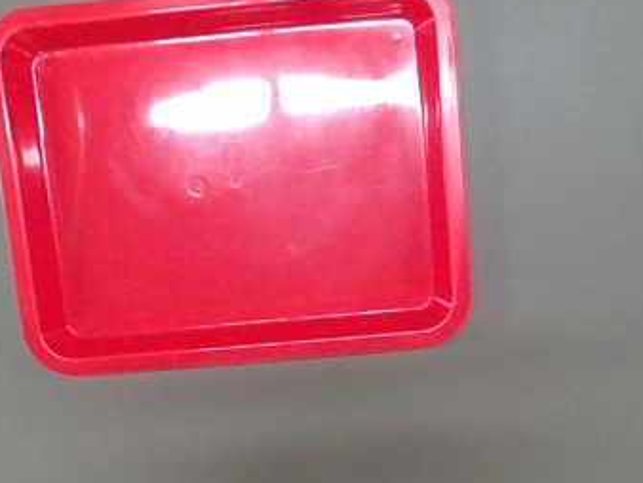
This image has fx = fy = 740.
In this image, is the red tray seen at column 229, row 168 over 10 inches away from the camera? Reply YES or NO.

YES.

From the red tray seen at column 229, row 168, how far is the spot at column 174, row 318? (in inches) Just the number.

4.8

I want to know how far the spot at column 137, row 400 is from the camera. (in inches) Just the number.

22.5

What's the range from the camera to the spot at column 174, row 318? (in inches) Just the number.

22.3

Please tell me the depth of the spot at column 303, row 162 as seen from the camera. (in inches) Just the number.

22.0

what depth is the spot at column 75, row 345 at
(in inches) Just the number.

22.0

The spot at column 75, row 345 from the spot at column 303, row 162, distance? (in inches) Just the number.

8.7

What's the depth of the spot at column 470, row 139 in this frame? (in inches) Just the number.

21.9

